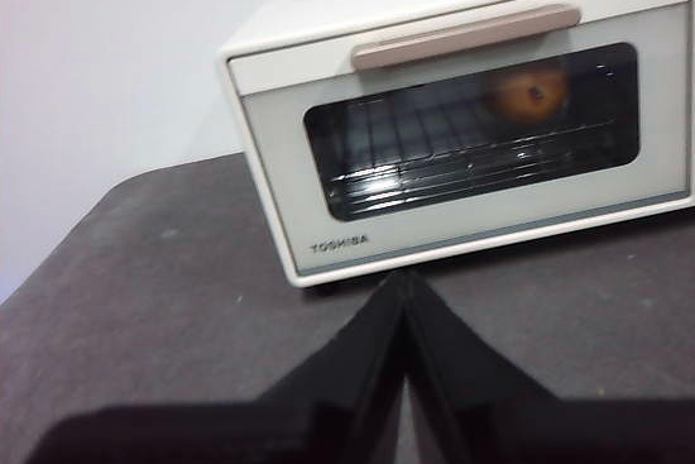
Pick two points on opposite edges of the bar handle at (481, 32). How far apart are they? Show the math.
Actual span ≈ 13.6 cm
Opposite edges: (351, 60), (581, 11)
Apparent span = √((581 − 351)² + (60 − 11)²) = 235 px
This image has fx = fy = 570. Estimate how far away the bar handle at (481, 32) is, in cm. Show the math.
Distance from the camera = focal length × actual span / apparent span = 570 × 13.6 / 235 = 33.0 cm
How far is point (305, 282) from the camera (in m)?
0.420
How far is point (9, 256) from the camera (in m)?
0.839
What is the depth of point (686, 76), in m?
0.382
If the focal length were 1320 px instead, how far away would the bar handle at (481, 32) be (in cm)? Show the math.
Distance from the camera = focal length × actual span / apparent span = 1320 × 13.6 / 235 = 76.4 cm
